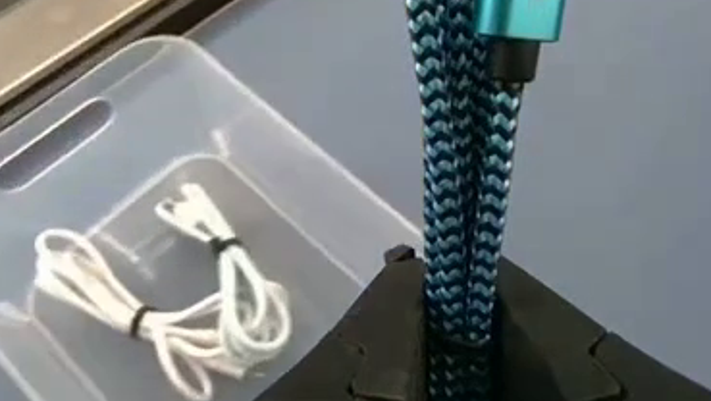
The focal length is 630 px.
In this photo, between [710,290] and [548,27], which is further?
[710,290]

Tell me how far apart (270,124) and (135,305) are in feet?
0.453

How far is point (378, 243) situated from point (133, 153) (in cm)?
16.0

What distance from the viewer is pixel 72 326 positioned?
333 mm

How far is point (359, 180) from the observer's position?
370 millimetres

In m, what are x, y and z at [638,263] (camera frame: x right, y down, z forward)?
(0.157, 0.035, 0.337)

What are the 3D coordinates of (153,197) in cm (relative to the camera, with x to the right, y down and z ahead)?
(-11.9, -0.2, 37.7)

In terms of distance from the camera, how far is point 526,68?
72 millimetres

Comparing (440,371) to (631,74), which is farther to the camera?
(631,74)

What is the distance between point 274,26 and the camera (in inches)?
16.72

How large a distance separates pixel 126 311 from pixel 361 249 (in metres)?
0.123

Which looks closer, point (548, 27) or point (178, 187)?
point (548, 27)

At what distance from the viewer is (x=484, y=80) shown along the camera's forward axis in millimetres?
77

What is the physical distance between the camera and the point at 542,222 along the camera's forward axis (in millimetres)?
350

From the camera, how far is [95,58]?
0.409 meters

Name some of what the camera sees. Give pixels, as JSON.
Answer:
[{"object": "clear bin", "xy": [4, 232]}, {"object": "teal-green braided USB-C cable", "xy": [447, 106]}]

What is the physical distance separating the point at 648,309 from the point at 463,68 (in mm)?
295

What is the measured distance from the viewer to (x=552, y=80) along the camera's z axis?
39.7cm
